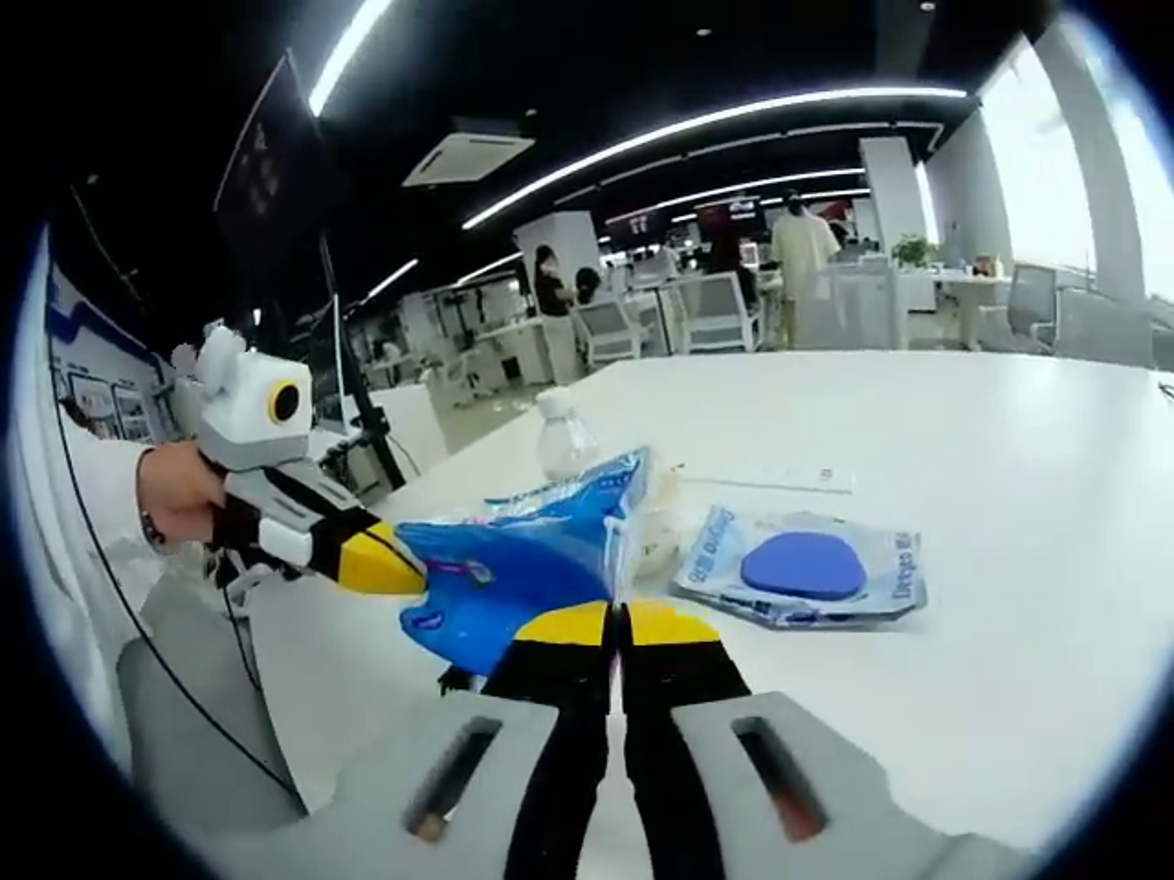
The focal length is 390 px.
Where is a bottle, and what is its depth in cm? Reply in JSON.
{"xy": [569, 450], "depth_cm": 34.8}
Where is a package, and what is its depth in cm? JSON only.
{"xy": [890, 591], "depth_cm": 21.9}
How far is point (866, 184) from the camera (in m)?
3.737
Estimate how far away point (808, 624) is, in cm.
24.0
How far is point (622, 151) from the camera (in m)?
3.742
